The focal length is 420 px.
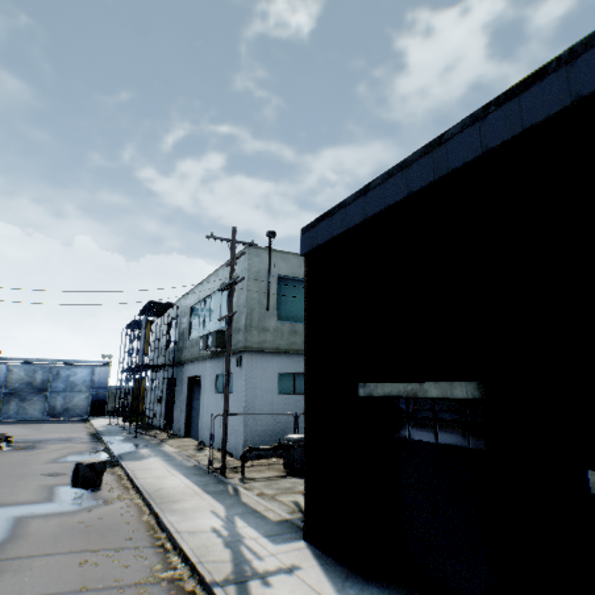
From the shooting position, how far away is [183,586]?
24.3 feet

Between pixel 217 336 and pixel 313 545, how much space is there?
13514mm

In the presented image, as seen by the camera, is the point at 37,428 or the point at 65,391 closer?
the point at 37,428

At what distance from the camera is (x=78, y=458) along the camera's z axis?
67.0 ft

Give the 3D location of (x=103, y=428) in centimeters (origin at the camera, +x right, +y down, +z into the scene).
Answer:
(-1548, 1042, 3355)

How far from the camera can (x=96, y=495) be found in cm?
1352

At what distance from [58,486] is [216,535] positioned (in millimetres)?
8497

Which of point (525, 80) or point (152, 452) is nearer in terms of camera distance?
point (525, 80)

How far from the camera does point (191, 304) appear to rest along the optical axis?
29333mm

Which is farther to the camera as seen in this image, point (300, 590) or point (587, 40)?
point (300, 590)

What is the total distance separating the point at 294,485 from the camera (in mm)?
14424

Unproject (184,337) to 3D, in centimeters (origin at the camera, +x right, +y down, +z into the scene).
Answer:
(-805, 287, 2997)

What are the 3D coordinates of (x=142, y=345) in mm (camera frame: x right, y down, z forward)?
(-10851, 3369, 29422)

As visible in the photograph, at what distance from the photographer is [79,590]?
722 centimetres

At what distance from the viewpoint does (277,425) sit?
19731 mm

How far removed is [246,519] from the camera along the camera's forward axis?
417 inches

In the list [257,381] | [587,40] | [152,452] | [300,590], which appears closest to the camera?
[587,40]

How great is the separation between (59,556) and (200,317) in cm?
1927

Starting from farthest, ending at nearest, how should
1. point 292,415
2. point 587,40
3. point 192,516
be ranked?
point 292,415 → point 192,516 → point 587,40

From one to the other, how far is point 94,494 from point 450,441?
12.1 m

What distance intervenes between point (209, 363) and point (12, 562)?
53.3ft

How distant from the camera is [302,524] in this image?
10.2 meters

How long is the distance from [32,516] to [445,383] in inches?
452
